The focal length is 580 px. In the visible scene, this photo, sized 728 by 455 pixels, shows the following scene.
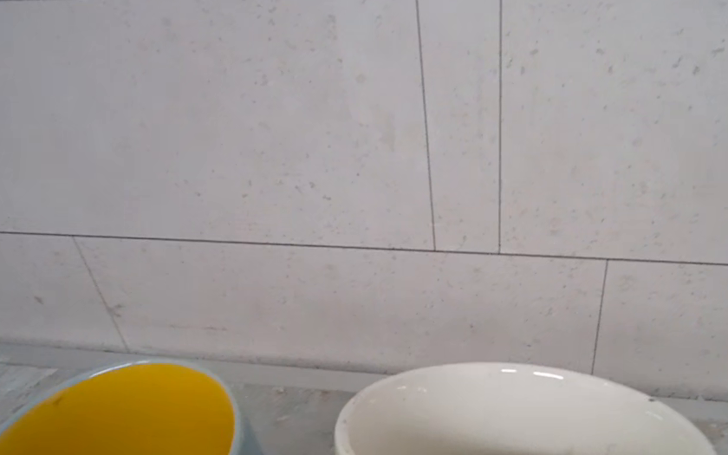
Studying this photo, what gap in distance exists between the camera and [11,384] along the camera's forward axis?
1.347 feet

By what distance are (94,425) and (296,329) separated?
0.623 feet

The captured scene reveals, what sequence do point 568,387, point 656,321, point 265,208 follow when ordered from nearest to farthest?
point 568,387
point 656,321
point 265,208

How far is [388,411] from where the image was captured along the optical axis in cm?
13.6

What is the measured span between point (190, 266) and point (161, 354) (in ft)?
0.269

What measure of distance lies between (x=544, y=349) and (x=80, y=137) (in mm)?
293

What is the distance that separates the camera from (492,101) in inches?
11.69

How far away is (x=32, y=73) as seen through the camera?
366 millimetres

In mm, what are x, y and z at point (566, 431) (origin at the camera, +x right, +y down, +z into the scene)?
(51, 48, 137)

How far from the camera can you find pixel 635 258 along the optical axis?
307 millimetres

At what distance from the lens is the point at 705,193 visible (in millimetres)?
281

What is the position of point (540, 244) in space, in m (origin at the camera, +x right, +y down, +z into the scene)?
(0.099, 0.010, 0.321)

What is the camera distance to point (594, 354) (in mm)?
341

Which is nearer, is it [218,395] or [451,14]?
[218,395]

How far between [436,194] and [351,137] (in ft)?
0.170

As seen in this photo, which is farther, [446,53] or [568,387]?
[446,53]

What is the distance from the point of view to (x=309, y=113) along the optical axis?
0.329m

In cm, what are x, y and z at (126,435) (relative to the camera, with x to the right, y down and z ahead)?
(-8.6, 7.3, 22.0)

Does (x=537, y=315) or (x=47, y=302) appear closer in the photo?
(x=537, y=315)

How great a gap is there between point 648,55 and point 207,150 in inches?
9.12

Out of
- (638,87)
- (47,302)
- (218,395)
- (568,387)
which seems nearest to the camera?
(568,387)

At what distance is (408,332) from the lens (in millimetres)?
374

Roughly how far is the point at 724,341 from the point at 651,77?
6.00 inches
